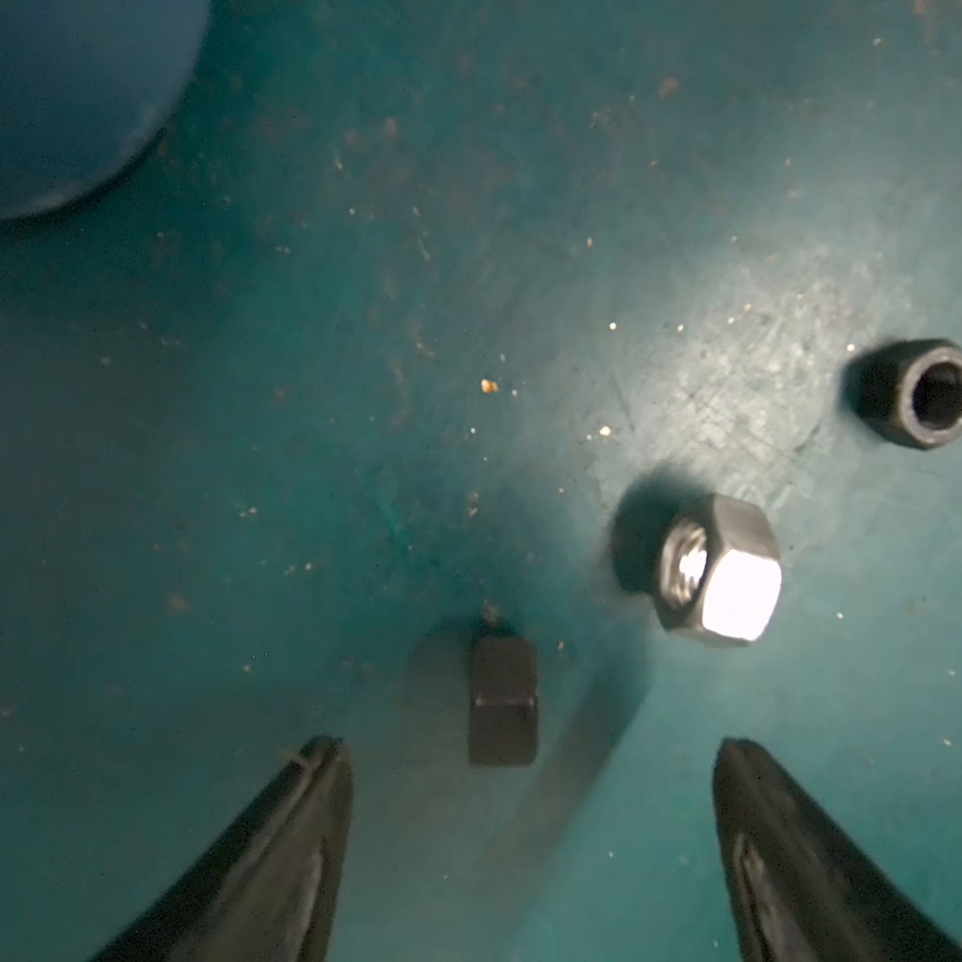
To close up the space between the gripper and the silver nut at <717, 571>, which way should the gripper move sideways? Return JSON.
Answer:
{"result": "right"}
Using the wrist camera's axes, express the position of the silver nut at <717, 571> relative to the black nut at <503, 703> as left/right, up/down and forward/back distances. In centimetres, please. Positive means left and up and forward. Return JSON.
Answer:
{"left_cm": -3.5, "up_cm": 2.2, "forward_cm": -0.5}
